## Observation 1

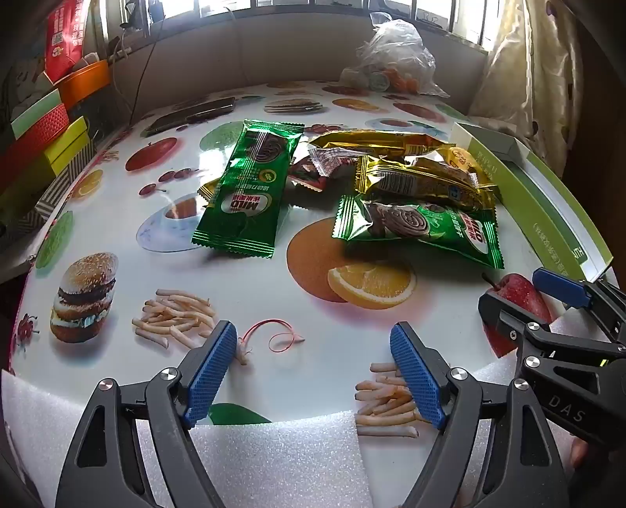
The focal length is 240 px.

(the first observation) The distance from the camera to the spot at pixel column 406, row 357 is 3.7 inches.
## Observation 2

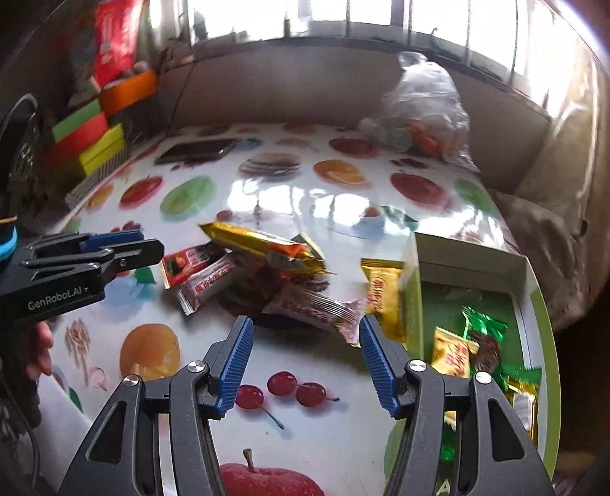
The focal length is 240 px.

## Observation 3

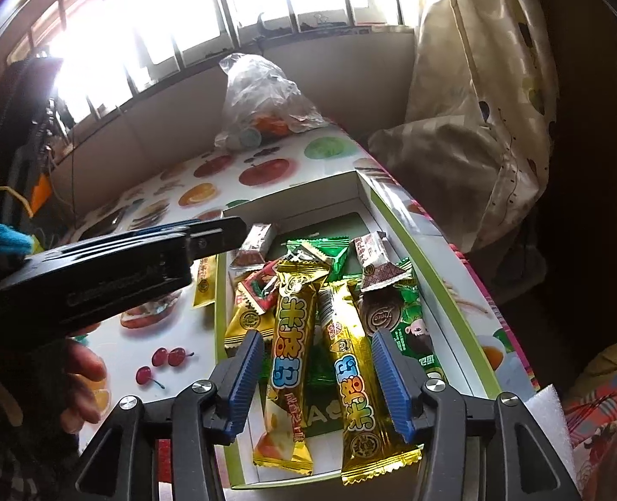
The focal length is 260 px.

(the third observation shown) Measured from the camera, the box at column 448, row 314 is 5.5 inches away.
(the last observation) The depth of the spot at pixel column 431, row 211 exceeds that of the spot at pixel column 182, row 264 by 17.4 inches.
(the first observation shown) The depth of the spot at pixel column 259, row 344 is 4.6 inches.
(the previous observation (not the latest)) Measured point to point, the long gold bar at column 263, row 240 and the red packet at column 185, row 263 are 3.1 inches apart.
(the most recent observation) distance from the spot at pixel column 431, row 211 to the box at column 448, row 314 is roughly 17.4 inches
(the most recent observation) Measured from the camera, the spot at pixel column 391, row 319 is 6.1 inches away.
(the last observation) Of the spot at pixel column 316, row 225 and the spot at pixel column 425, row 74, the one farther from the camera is the spot at pixel column 425, row 74.
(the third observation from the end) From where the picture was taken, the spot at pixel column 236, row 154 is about 6.4 inches away.
